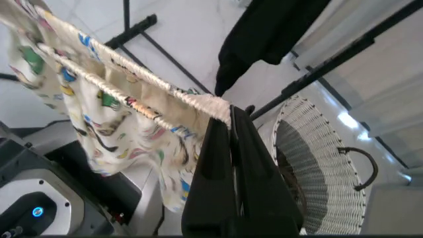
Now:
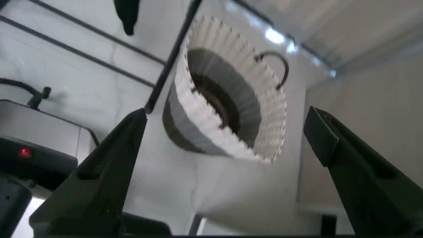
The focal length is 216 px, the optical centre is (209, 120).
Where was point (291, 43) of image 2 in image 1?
[364, 132]
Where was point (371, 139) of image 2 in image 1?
out of view
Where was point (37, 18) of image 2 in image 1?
[147, 54]
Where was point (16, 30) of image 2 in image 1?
[129, 59]
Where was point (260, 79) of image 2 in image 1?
[336, 169]
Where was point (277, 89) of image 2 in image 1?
[356, 189]
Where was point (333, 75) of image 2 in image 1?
[408, 179]
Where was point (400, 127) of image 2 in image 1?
out of view
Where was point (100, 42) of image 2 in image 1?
[187, 85]
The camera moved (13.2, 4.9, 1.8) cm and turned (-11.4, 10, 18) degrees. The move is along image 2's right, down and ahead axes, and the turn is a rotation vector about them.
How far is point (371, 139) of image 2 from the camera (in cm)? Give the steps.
In image 1: out of view, so can't triangulate
Depth ≈ 101.0 cm
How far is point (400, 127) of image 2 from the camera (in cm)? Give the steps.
In image 1: out of view, so can't triangulate
Depth ≈ 93.2 cm
